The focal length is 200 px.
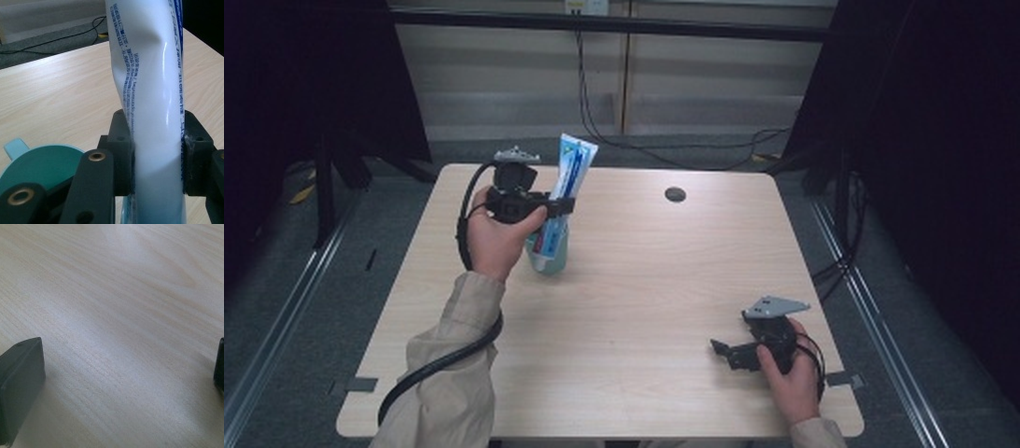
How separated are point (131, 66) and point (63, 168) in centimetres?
17.4

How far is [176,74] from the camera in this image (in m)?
0.078

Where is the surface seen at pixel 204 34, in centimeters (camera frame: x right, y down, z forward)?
(36.0, -29.9, 75.0)

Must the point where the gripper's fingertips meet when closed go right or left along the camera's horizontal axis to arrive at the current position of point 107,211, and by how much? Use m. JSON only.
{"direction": "left", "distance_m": 0.022}

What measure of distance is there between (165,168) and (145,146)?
0.47 inches

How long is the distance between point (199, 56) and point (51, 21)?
149.4 centimetres

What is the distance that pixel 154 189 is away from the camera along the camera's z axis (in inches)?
3.11

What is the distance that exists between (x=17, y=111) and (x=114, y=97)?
16.1cm

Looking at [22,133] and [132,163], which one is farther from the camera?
[22,133]

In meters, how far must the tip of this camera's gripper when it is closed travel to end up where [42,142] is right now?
0.232

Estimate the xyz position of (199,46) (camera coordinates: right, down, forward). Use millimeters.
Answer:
(240, -181, 535)

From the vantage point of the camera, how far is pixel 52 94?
0.363 m

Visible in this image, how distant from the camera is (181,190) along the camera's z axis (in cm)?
8.0

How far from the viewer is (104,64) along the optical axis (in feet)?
1.412

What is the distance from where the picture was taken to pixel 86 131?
0.326m

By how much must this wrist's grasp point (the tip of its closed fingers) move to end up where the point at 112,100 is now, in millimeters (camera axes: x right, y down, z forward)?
(-20, -29, 260)

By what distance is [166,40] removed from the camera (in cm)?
7.5

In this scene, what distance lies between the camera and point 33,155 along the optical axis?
193 mm

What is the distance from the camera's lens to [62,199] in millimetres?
70

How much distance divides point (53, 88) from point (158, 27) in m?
0.321

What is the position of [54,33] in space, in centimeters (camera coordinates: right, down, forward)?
(-43.1, -59.9, 158.6)

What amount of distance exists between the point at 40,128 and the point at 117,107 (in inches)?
5.16

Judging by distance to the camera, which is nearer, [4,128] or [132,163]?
[132,163]

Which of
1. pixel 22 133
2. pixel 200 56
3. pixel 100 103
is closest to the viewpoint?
pixel 22 133

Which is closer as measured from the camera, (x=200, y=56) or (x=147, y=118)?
(x=147, y=118)

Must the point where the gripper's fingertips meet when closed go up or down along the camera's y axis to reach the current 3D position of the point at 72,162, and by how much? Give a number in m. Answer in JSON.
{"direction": "down", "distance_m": 0.045}

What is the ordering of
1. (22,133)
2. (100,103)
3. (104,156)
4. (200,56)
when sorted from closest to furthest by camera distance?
(104,156) < (22,133) < (100,103) < (200,56)
